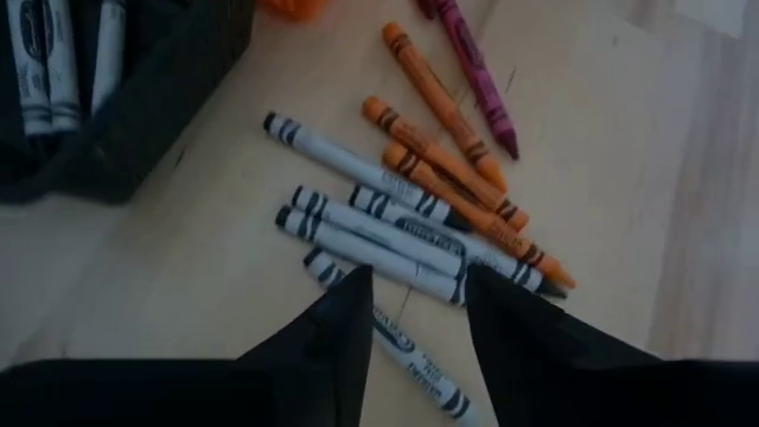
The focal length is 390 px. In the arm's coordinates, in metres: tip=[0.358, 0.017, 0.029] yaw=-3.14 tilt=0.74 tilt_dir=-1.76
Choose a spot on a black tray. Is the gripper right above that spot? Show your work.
Black tray: pixel (142, 107)
Where the gripper would land: (395, 299)
Gap right in the picture ~ -0.081 m
Gap up in the picture ~ 0.043 m
Picture right, in the arm's axes = (cos(yaw), sin(yaw)) = (cos(-3.14), sin(-3.14)) = (-1.000, -0.002)
Picture up, in the arm's axes = (-sin(yaw), cos(yaw)) = (0.002, -1.000)
Move = gap right * picture right + gap up * picture up = -0.081 * (-1.000, -0.002) + 0.043 * (0.002, -1.000) = (0.081, -0.043) m
Target = tip + move = (0.358, 0.017) + (0.081, -0.043) = (0.439, -0.026) m
Length of the move = sqrt(0.081**2 + (-0.043)**2) = 0.092 m
Lined up (within 0.02 m)? 0.092 >= 0.02, so no
